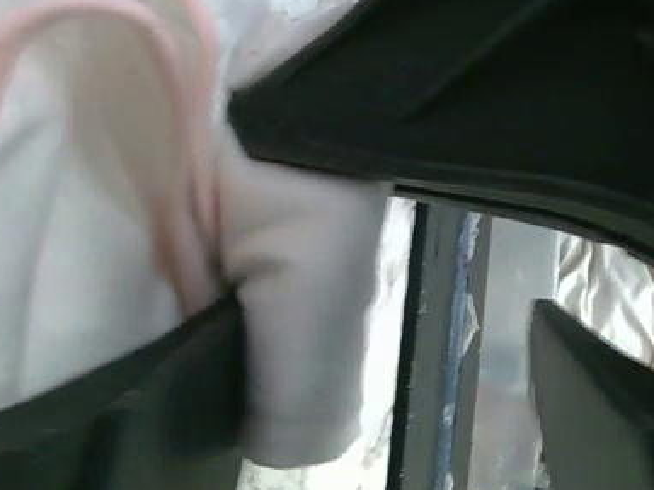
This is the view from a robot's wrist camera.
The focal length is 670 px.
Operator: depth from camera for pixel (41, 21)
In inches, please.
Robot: 4.2 inches
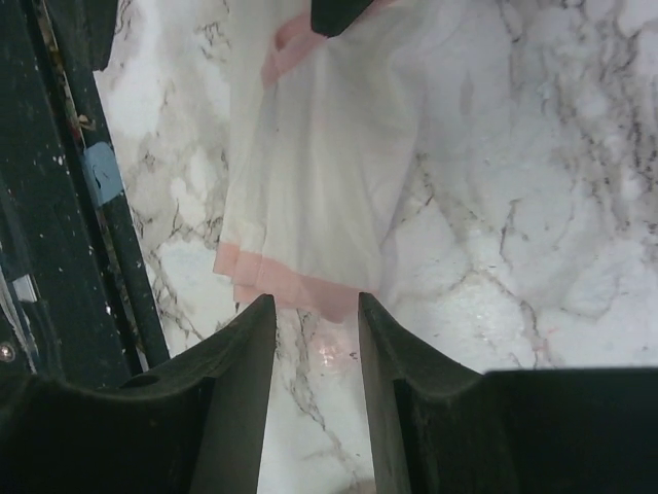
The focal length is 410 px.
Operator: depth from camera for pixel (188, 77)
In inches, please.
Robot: 8.0 inches
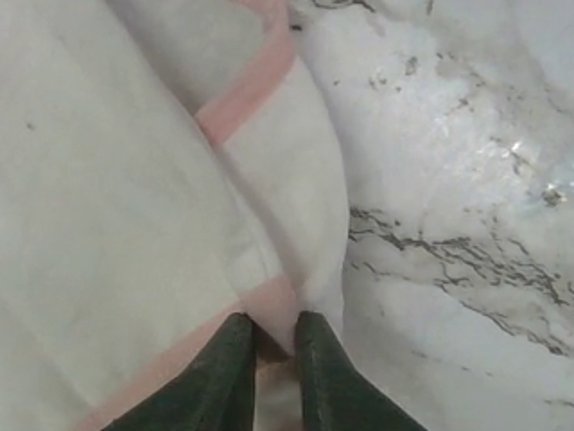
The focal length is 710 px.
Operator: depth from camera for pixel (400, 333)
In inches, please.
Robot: 6.8 inches
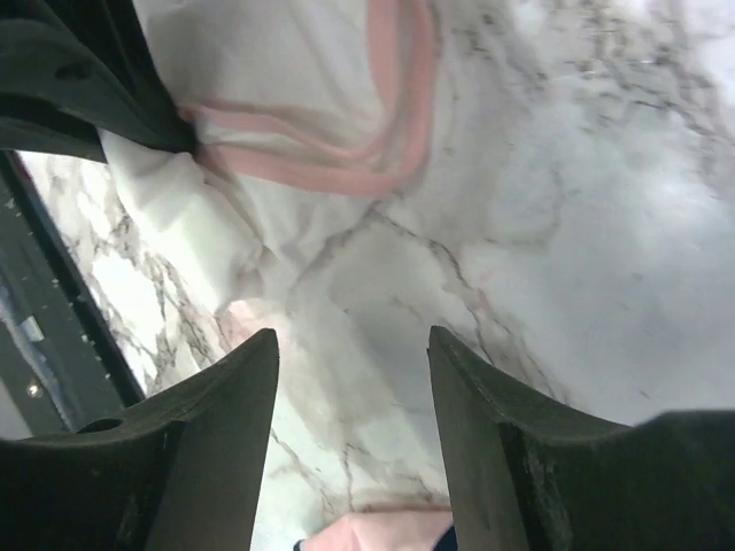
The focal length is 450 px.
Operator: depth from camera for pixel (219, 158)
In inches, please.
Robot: 6.5 inches
